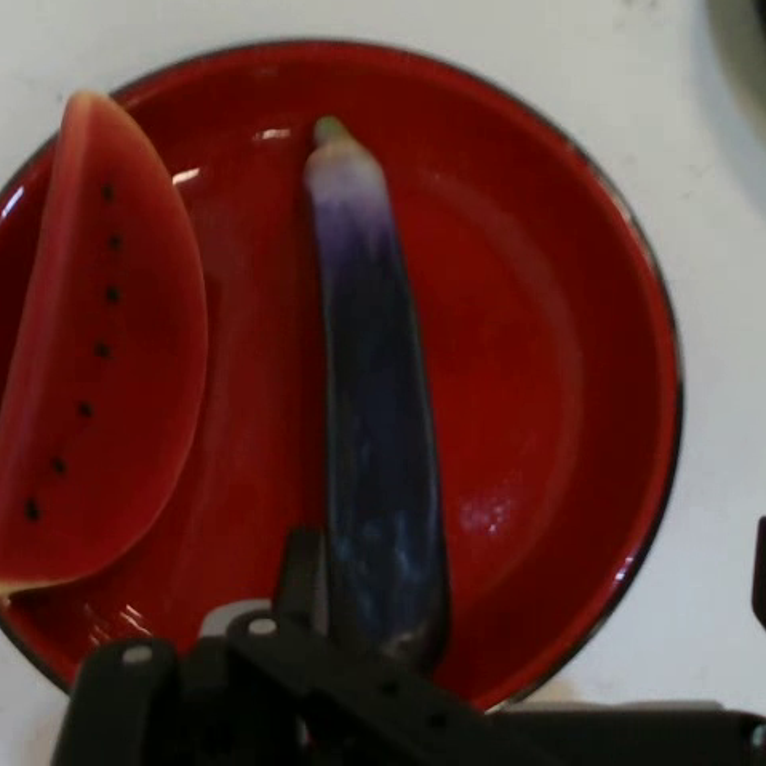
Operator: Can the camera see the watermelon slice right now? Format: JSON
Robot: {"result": true}
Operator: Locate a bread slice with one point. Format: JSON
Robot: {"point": null}
